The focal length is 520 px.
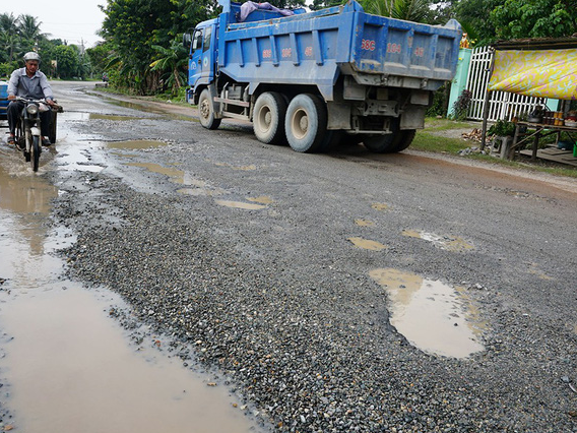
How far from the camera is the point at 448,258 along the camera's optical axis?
4303 mm

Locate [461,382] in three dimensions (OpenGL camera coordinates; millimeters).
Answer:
(831, -799, -2540)

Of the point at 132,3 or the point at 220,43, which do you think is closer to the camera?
the point at 220,43

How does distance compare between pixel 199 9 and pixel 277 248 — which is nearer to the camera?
pixel 277 248

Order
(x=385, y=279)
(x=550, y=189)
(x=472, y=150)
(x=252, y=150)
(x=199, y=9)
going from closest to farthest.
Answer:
(x=385, y=279)
(x=550, y=189)
(x=252, y=150)
(x=472, y=150)
(x=199, y=9)

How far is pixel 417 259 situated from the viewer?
423cm

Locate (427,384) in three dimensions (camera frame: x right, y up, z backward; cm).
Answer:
(66, -80, -249)

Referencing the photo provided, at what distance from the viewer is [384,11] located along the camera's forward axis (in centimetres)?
1745

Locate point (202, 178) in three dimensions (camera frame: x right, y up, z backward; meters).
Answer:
(-1.15, 0.51, -6.83)

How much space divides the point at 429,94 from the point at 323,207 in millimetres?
5472

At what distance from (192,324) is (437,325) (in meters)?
1.47

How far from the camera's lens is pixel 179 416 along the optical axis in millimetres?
2259

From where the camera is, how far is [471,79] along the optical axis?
17.7m

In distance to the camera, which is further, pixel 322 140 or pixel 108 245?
pixel 322 140

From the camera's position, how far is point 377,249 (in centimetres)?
441

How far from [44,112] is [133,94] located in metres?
24.7

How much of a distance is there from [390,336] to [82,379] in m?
1.65

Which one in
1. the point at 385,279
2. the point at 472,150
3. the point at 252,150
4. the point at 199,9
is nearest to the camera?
the point at 385,279

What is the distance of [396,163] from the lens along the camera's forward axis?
31.1 ft

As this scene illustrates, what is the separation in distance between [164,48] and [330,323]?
2589cm

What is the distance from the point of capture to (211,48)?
42.6 feet

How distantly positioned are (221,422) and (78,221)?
3.09m

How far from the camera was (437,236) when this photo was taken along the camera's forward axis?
4912 millimetres
